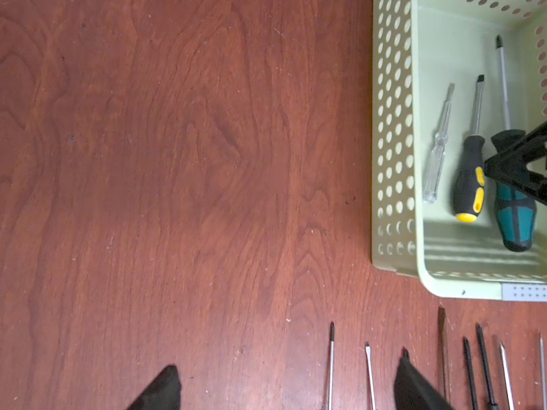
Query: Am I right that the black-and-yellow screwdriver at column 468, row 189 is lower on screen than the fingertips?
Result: no
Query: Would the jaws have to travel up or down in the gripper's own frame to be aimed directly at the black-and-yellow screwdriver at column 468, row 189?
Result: down
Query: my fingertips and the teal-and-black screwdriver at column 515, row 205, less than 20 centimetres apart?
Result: no
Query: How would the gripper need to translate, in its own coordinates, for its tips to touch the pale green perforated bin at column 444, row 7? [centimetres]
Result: right 17.1, up 12.0, forward 32.5
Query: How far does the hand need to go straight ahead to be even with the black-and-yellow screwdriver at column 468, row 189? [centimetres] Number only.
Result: 20.0
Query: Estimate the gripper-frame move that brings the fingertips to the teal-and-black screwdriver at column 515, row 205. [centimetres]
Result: right 21.3, down 4.2, forward 18.7
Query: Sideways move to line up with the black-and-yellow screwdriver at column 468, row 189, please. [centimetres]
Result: right 17.2
